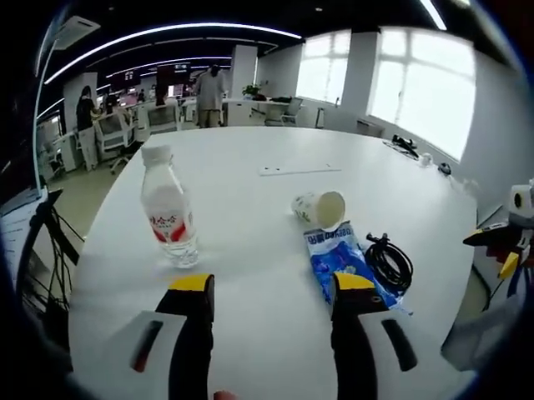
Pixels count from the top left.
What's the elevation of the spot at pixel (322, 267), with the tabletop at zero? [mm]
Its height is 23 mm.
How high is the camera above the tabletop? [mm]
The camera is at 224 mm.
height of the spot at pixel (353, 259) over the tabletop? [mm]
It's 38 mm up.
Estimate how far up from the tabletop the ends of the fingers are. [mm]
The tips are 112 mm up.
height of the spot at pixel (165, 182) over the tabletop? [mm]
It's 139 mm up.
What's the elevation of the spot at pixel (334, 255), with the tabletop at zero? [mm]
Its height is 29 mm.
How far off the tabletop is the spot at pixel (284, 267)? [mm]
Its height is 0 mm.
